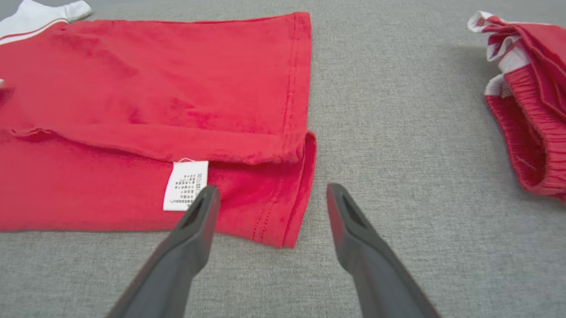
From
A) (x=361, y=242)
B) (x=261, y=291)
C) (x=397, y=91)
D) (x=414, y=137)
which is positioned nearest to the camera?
(x=361, y=242)

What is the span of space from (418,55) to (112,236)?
11.52 inches

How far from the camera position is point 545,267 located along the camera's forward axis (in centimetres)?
16.6

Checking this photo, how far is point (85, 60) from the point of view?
0.821ft

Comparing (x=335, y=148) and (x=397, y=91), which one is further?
(x=397, y=91)

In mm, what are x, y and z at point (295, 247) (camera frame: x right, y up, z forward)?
(8, -55, 165)

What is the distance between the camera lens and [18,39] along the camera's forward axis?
11.06 inches

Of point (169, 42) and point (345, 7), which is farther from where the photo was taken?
point (345, 7)

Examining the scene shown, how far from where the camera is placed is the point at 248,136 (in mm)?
180

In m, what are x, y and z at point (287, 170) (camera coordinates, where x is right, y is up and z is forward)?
(0.003, -0.008, 0.176)

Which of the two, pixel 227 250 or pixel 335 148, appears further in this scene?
pixel 335 148

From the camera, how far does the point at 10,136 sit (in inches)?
7.54

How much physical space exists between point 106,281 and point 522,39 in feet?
1.07

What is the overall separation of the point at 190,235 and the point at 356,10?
0.31m

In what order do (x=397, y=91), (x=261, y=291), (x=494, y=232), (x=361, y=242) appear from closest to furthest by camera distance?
(x=361, y=242), (x=261, y=291), (x=494, y=232), (x=397, y=91)

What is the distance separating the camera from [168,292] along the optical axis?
2.45 inches

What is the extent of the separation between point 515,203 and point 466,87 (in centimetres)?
10.4

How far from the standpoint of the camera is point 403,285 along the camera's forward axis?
0.218ft

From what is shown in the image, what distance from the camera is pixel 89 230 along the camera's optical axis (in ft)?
0.55

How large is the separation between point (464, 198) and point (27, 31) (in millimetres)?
475

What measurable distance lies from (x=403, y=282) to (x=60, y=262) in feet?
0.65

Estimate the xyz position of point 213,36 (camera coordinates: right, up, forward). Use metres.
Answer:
(-0.070, 0.123, 0.265)

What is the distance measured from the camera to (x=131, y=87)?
0.724ft
